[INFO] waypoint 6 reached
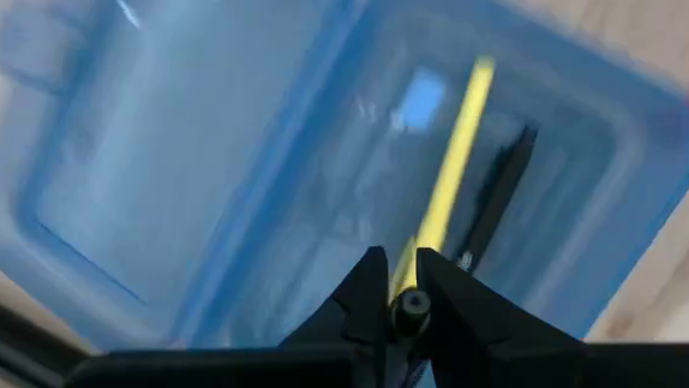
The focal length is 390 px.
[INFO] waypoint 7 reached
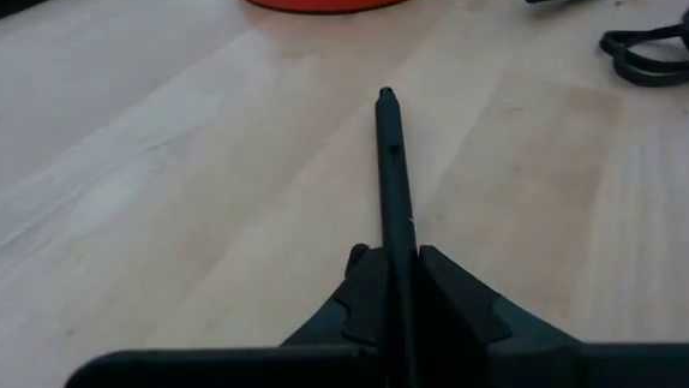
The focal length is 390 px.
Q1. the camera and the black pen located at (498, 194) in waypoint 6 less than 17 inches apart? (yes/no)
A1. Yes.

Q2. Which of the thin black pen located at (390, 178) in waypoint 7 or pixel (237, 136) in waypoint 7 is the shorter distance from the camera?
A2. In the comparison between the thin black pen located at (390, 178) in waypoint 7 and pixel (237, 136) in waypoint 7, the closer to the camera is the thin black pen located at (390, 178) in waypoint 7.

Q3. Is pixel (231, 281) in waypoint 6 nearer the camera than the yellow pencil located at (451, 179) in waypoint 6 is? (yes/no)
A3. No.

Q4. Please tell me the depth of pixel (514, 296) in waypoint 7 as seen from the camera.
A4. Pixel (514, 296) in waypoint 7 lies at roughly 3.7 inches from the camera.

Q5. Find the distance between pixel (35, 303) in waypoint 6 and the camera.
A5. Measured from the camera, pixel (35, 303) in waypoint 6 is 8.9 inches away.

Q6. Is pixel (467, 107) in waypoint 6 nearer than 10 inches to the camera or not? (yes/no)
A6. Yes.

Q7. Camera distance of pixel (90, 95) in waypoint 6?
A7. Looking through the camera, pixel (90, 95) in waypoint 6 is about 8.3 inches away.

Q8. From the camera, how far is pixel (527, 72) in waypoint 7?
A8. Relative to the camera, pixel (527, 72) in waypoint 7 sits at a depth of 5.9 inches.

